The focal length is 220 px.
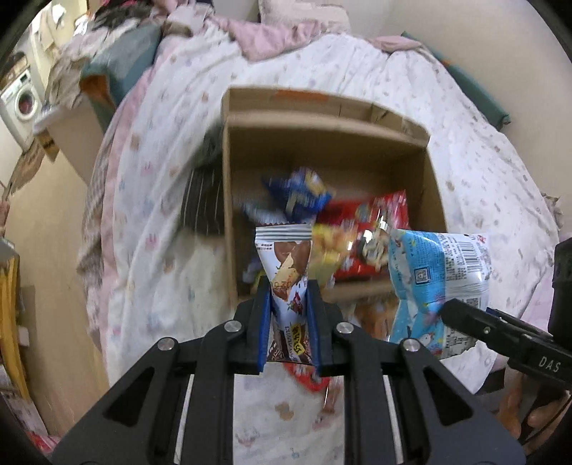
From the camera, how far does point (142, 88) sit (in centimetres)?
27.4

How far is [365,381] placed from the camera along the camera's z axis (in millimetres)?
49

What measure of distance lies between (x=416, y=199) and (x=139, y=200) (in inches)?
16.64

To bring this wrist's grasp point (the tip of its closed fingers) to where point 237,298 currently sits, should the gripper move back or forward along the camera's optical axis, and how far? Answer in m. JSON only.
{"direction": "forward", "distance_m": 0.052}

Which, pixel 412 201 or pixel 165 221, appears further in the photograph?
pixel 412 201

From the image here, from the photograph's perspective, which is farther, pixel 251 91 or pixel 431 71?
pixel 431 71

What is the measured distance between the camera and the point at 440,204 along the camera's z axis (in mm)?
252

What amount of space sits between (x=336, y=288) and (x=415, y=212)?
0.188 m

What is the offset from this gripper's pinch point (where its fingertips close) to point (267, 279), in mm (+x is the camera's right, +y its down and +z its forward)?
(-10, -9, -17)

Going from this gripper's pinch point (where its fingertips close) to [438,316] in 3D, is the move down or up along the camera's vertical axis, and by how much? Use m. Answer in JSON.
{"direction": "down", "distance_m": 0.029}

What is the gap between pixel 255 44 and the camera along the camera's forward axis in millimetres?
539

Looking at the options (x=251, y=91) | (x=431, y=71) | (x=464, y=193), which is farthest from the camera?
(x=431, y=71)

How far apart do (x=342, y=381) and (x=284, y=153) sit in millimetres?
305

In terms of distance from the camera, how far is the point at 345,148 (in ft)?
0.884

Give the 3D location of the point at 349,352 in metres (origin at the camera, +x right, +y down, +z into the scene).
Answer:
(0.021, 0.042, 0.065)

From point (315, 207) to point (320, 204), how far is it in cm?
1.4

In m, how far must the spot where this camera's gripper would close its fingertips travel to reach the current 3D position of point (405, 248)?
0.092

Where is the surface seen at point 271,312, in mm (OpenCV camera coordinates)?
(-8, 41, 102)

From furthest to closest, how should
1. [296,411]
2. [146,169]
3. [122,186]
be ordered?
1. [146,169]
2. [122,186]
3. [296,411]

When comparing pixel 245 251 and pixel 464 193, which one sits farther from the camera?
pixel 464 193

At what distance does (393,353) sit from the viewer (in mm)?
64

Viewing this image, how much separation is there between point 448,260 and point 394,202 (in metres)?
0.144

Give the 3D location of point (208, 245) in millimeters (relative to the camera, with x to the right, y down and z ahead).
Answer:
(-108, 22, 288)

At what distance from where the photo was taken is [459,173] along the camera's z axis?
420 mm

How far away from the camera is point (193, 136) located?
33.4 centimetres

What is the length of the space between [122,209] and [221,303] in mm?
195

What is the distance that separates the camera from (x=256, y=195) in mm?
299
